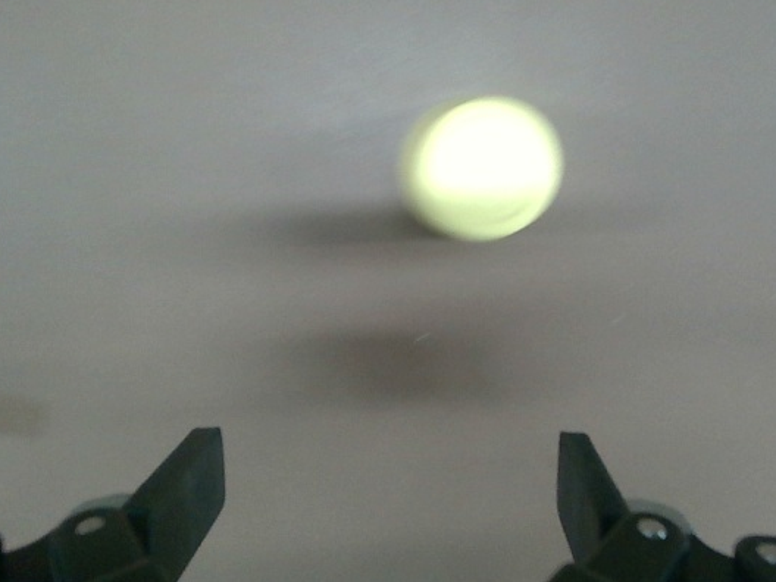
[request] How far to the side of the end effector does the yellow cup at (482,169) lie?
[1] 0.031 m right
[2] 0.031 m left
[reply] 1
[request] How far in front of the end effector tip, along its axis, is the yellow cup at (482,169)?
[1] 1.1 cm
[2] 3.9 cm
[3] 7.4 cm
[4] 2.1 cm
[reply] 3
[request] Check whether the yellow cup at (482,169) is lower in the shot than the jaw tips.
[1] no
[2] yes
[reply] 1
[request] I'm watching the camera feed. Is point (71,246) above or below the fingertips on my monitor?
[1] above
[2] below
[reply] 1
